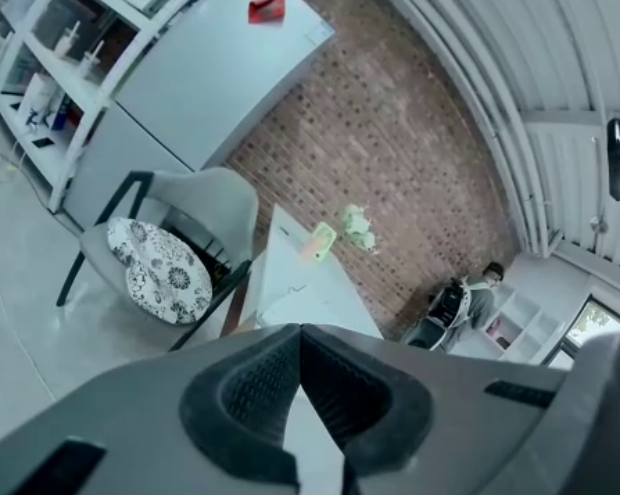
Of the point at <321, 104> and the point at <420, 354>, the camera is closer to the point at <420, 354>.
In camera coordinates, the point at <401, 51> has a depth of 115.0 centimetres.
The point at <325, 94> and the point at <371, 300> differ in depth, and the closer of them is the point at <325, 94>.
